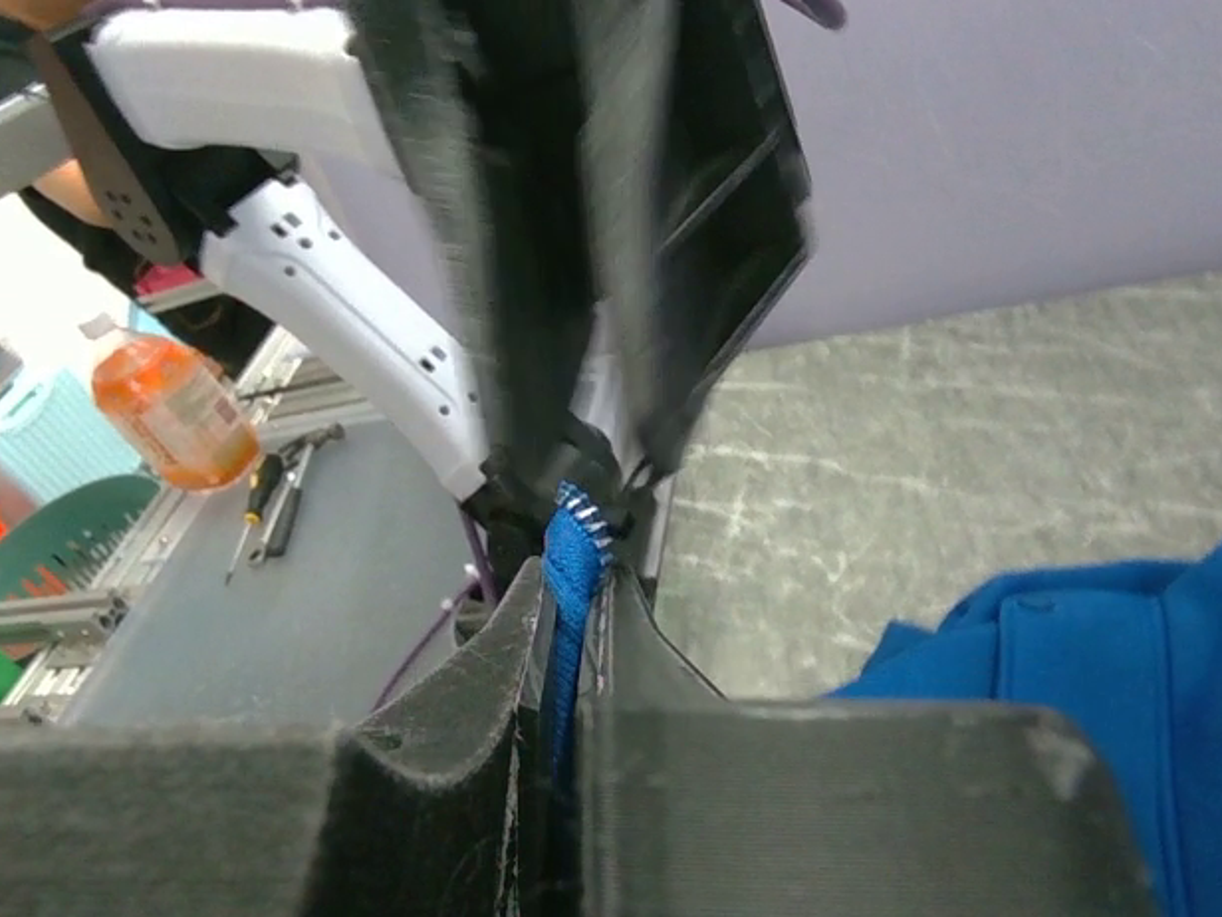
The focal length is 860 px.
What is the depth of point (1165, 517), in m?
0.498
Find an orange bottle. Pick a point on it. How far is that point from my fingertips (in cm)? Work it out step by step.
Where the fingertips would meet: at (587, 580), depth ≈ 14.9 cm
Orange bottle: at (163, 397), depth ≈ 79.7 cm
Ahead = object depth − fingertip depth = 79.7 − 14.9 = 64.8 cm
Right of the fingertips ≈ -42.0 cm
Down from the fingertips ≈ -8.8 cm
Total distance = √(ahead² + right² + down²) = √(64.8² + (-42.0)² + (-8.8)²) = 77.7 cm
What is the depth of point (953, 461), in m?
0.584
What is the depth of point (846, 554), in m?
0.557
